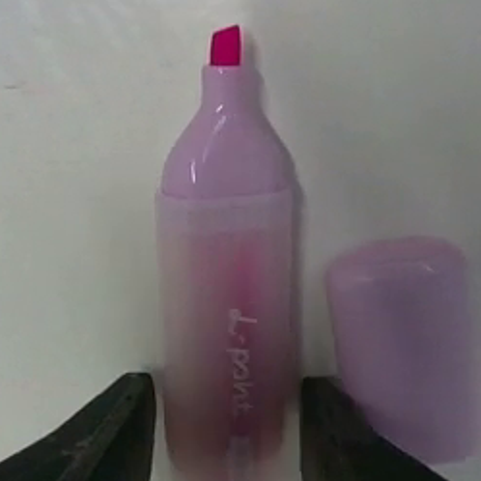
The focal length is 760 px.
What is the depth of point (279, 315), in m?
0.140
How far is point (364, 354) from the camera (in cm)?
13.4
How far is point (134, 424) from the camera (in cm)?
13.0
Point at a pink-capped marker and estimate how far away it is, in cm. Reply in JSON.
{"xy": [225, 205], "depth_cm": 13.1}
